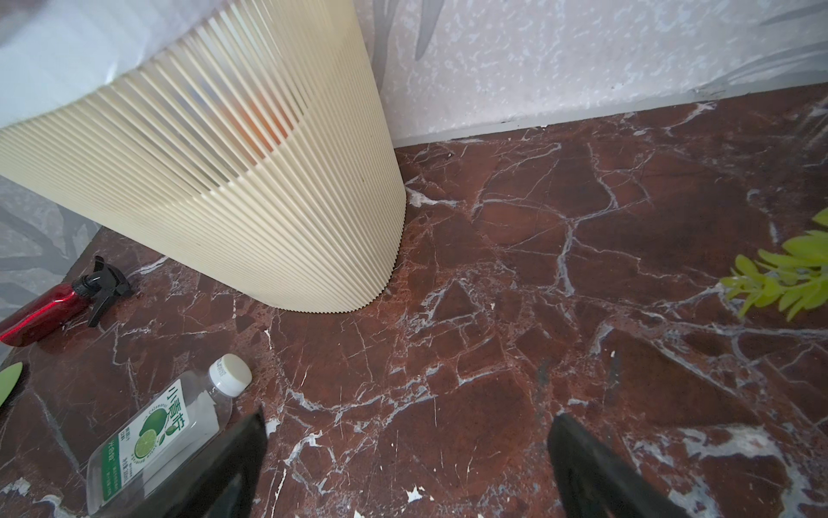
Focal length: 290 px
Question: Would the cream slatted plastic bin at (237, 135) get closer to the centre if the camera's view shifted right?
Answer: No.

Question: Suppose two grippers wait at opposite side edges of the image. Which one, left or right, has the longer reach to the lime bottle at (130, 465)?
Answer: Right.

